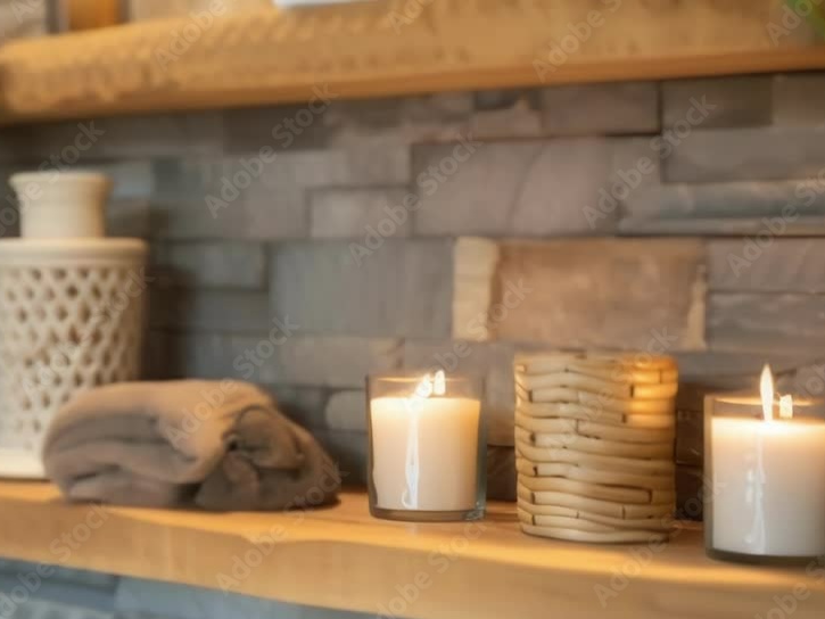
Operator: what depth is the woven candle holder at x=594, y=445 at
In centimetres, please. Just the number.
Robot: 91.7
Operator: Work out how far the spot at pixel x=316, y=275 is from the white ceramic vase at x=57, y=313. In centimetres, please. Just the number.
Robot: 16.8
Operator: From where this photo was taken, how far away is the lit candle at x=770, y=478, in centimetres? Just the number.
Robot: 86.6
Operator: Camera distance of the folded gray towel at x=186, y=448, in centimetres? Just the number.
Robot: 97.6
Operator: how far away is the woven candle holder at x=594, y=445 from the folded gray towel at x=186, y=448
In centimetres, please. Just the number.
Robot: 23.4
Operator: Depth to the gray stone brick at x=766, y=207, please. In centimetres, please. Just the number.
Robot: 95.8
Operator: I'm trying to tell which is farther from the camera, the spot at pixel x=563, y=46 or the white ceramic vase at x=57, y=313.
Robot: white ceramic vase at x=57, y=313
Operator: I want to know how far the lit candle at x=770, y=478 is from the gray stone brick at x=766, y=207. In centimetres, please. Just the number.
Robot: 17.3
